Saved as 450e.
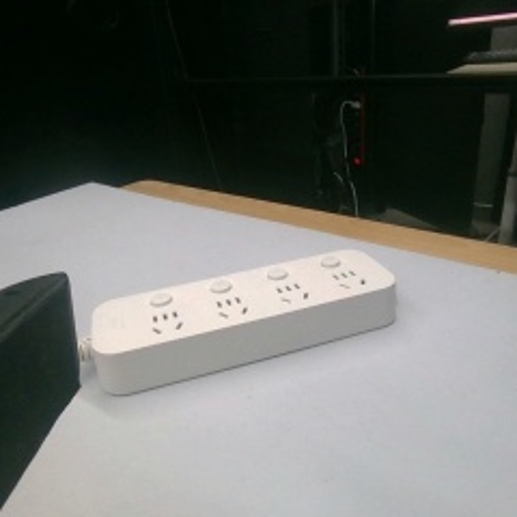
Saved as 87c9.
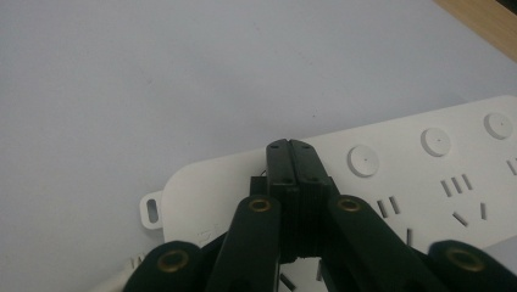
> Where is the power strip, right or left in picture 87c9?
right
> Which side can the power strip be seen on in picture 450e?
left
